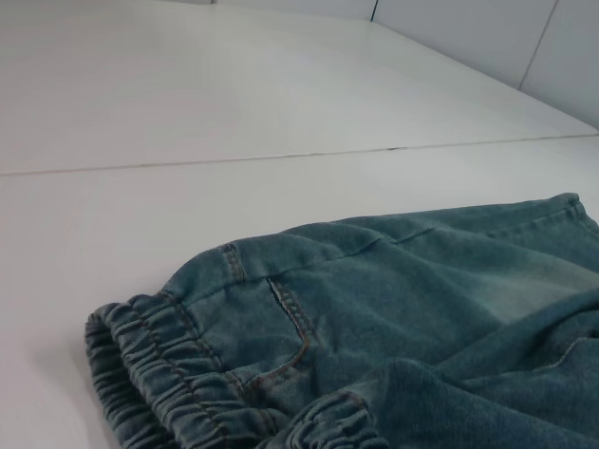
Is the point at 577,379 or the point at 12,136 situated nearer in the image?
the point at 577,379

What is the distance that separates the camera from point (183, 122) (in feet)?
1.87

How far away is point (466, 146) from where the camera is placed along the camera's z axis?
0.71 metres

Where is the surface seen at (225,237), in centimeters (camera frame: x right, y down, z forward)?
(-5.3, 0.9, 41.0)

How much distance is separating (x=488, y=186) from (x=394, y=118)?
0.18 meters

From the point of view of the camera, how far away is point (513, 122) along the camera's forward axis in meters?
0.85

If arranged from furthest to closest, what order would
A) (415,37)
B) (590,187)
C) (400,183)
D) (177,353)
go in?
(415,37), (590,187), (400,183), (177,353)

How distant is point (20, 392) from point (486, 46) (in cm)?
104.7

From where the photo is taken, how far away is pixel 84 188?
422 millimetres

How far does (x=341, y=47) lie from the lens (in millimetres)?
1016

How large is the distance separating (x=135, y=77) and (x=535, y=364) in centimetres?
51.0

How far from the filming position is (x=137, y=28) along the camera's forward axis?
2.708 feet

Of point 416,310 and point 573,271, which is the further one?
point 573,271

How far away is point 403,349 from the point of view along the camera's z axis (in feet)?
1.09

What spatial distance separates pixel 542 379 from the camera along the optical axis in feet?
1.01

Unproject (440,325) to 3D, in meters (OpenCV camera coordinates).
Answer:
(0.089, 0.063, 0.366)

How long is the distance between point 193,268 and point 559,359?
0.685 feet

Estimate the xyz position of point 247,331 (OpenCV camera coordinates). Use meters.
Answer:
(-0.027, 0.056, 0.300)

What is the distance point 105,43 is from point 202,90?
167mm

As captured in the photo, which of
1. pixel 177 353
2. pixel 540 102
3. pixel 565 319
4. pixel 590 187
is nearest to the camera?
pixel 177 353

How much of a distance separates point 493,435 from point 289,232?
195 millimetres

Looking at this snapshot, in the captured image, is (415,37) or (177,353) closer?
(177,353)

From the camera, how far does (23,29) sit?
701 millimetres
